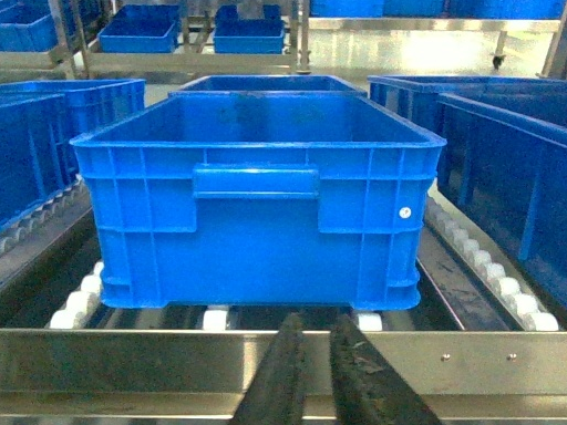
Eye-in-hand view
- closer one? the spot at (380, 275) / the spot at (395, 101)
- The spot at (380, 275).
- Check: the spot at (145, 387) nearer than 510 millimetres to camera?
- Yes.
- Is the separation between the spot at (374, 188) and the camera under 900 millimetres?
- Yes.
